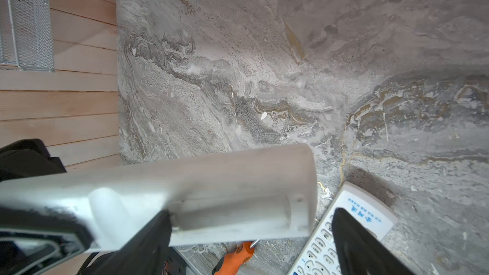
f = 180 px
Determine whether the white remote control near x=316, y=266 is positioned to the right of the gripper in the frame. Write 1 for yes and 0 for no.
1
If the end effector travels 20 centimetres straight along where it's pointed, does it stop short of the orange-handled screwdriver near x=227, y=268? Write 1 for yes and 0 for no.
0
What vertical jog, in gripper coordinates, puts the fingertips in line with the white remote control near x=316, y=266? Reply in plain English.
For the arm to point straight at the white remote control near x=316, y=266, its up/down shift in gripper coordinates is 0.152 metres down.
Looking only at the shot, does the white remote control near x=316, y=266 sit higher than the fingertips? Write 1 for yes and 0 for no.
0.
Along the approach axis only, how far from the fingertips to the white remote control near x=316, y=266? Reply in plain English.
Depth-wise, along the approach, the white remote control near x=316, y=266 lies in front of the fingers by 0.052 metres.
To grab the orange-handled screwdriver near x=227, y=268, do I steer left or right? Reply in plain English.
Compared with the jaws, the orange-handled screwdriver near x=227, y=268 is off to the left.
